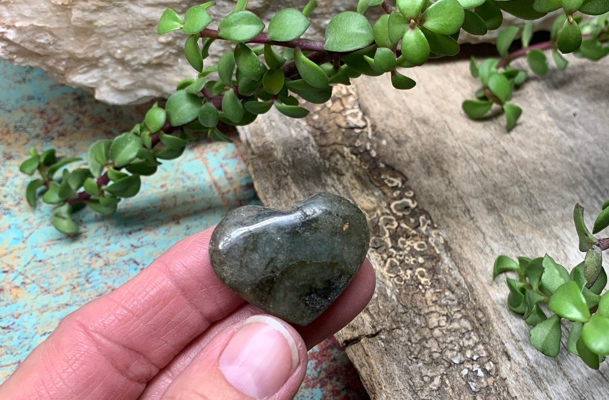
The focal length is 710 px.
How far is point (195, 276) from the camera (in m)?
0.152
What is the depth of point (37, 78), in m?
0.220
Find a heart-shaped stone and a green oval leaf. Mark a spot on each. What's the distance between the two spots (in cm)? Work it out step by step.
Heart-shaped stone: at (291, 255), depth ≈ 13.7 cm
Green oval leaf: at (309, 91), depth ≈ 15.3 cm
Gap in the image plane ≈ 3.4 cm
Depth gap = 15.3 − 13.7 = 1.6 cm
Total distance = √(gap in the image plane² + depth gap²) = √(3.4² + 1.6²) = 3.8 cm
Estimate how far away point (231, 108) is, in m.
0.154
